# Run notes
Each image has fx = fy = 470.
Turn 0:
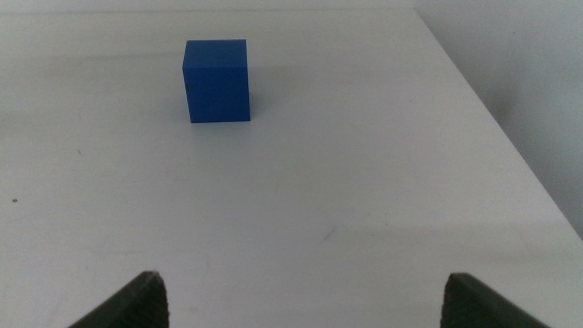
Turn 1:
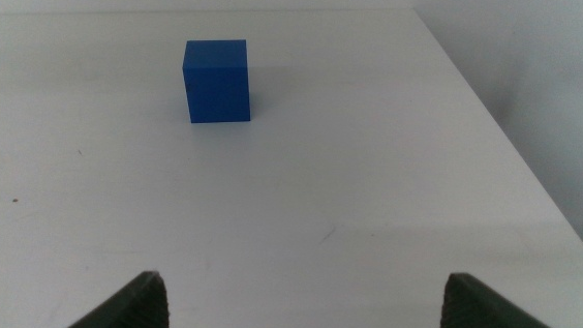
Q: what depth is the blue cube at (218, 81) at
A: 37.1 cm.
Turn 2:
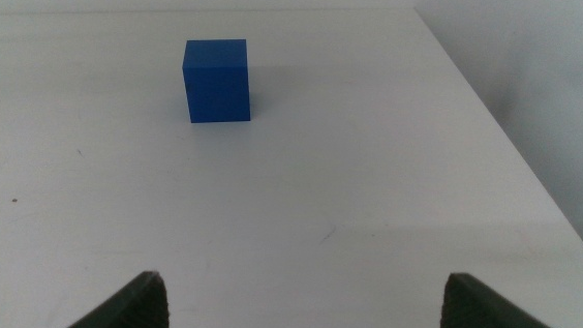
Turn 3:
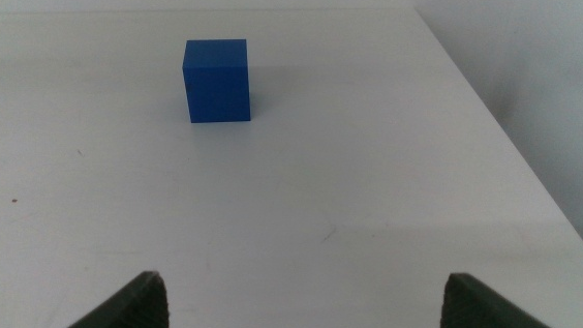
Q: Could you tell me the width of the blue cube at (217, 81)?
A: 5.1 cm.
